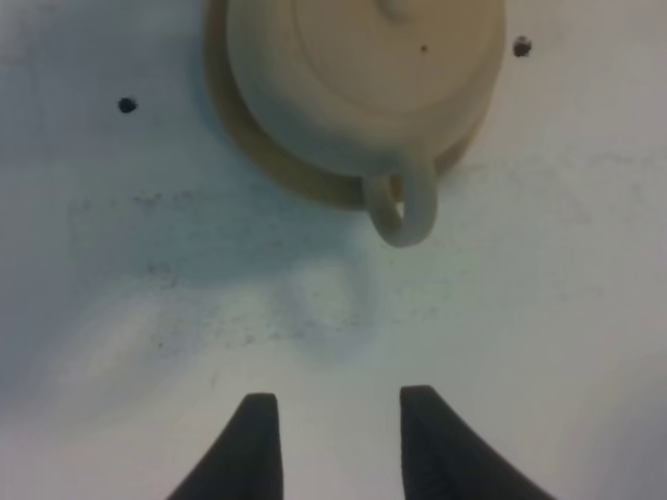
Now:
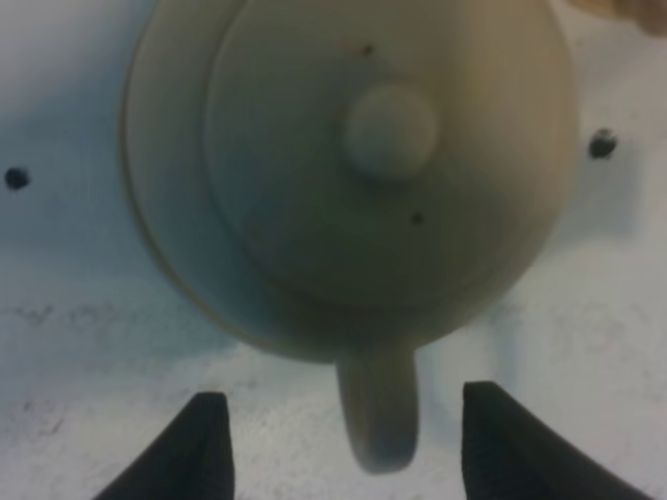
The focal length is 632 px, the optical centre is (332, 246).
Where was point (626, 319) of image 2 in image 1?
[555, 168]
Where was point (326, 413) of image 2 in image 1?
[357, 253]
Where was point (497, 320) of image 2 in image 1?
[466, 177]
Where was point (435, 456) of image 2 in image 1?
[436, 278]
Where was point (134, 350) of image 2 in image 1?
[220, 219]
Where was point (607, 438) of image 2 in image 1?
[555, 255]
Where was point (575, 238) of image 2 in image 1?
[512, 114]
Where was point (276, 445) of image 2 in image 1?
[325, 279]
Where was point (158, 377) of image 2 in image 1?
[238, 237]
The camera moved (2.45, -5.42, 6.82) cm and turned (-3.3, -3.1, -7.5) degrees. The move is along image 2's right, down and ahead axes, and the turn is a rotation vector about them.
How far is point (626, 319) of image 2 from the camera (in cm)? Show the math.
Same point in image 1: (555, 168)
Lens distortion: small
Without the rotation = (555, 168) rotated by (3.3, 3.1, 7.5) degrees = (607, 162)
Shift in y = 162 - 319 = -157 px
Pixels from centre = 162 - 246 = -84 px
Depth = (focal length * move down - pixels from centre * move ahead) / shift = (632 * (-5.42) - (-84) * 6.82) / (-157) = (-3425.44 - (-572.88)) / (-157) = -2852.56 / (-157) = 18.2 cm
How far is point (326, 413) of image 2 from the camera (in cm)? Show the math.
Same point in image 1: (357, 253)
Lens distortion: small
Without the rotation = (357, 253) rotated by (3.3, 3.1, 7.5) degrees = (393, 222)
Shift in y = 222 - 413 = -191 px
Pixels from centre = 222 - 246 = -24 px
Depth = (focal length * move down - pixels from centre * move ahead) / shift = (632 * (-5.42) - (-24) * 6.82) / (-191) = (-3425.44 - (-163.68)) / (-191) = -3261.76 / (-191) = 17.1 cm
